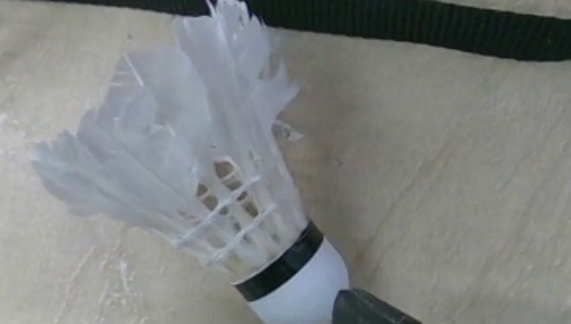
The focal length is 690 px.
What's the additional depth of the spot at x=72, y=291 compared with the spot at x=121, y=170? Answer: 54 millimeters
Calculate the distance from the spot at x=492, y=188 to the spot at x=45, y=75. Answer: 133 millimeters
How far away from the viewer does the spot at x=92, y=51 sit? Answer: 208 millimeters
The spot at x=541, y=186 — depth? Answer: 186 millimeters
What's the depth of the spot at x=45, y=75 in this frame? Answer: 210 millimeters
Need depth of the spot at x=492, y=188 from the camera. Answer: 188 millimeters
